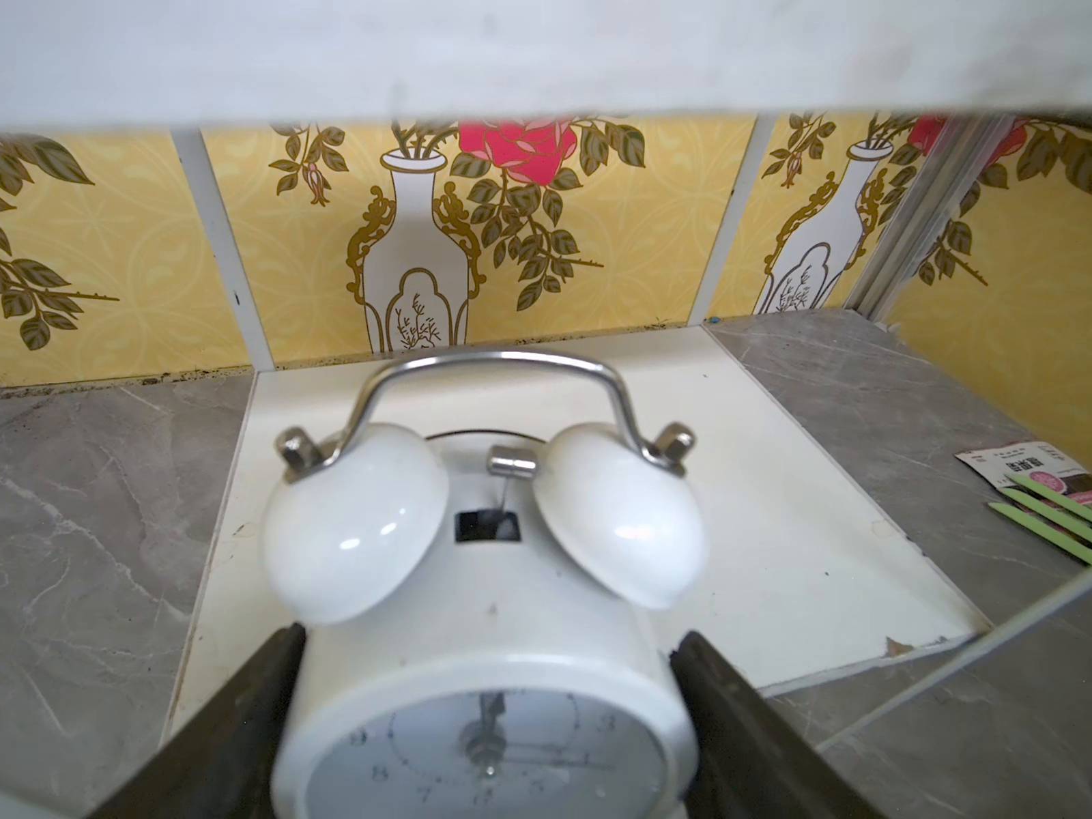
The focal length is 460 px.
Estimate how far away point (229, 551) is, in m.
0.19
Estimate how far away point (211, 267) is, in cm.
48.6
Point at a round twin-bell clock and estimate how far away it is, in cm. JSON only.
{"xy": [472, 561], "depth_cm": 7.8}
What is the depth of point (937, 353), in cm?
62.0
